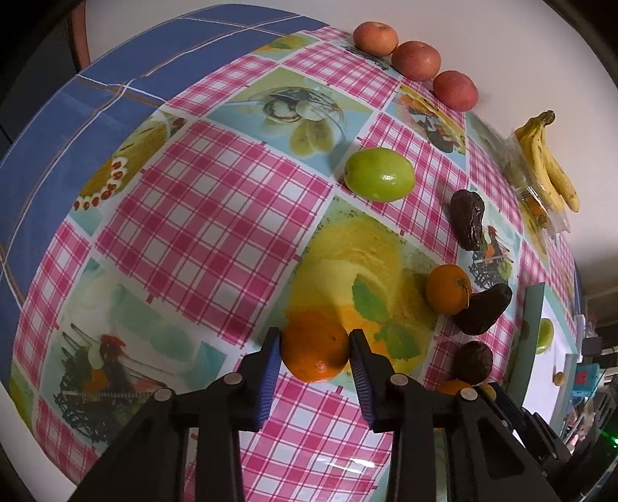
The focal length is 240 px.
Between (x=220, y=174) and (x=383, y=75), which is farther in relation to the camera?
(x=383, y=75)

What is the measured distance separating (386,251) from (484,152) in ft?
0.947

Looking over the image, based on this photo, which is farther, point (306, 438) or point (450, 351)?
point (450, 351)

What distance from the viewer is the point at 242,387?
7.1cm

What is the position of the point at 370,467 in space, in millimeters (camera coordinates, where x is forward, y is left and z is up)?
(117, -39, -134)

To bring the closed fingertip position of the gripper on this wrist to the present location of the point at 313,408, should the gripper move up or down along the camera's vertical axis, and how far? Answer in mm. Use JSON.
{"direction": "down", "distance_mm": 44}

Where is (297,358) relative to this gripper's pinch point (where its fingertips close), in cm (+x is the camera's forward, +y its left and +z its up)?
(-3.1, 0.6, -0.3)

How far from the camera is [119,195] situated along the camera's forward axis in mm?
114

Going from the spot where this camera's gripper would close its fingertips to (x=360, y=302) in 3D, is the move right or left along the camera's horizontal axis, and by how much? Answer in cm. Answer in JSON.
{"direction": "right", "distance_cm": 3.0}

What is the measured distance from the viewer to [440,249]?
0.573 feet

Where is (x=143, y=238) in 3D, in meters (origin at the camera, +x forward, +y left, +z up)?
(0.115, 0.102, 0.020)

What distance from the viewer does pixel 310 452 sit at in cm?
11.2

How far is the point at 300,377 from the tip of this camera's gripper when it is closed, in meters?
0.030

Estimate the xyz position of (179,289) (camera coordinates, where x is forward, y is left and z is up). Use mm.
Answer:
(116, 74, -10)

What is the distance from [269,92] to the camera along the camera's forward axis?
16.6 centimetres

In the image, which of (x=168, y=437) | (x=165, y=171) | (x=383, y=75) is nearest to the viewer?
(x=168, y=437)

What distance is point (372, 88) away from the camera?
203 mm

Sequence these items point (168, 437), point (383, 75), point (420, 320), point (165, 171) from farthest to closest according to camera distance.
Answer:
point (383, 75)
point (420, 320)
point (165, 171)
point (168, 437)

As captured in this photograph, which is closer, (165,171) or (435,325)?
(165,171)

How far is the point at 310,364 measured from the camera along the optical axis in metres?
0.099

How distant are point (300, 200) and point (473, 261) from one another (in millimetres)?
167

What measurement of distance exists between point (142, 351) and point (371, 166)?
0.174 meters

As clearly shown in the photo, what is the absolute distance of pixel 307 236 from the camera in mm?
144

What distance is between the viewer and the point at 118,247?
10.9 cm

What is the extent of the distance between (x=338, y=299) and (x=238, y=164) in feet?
0.362
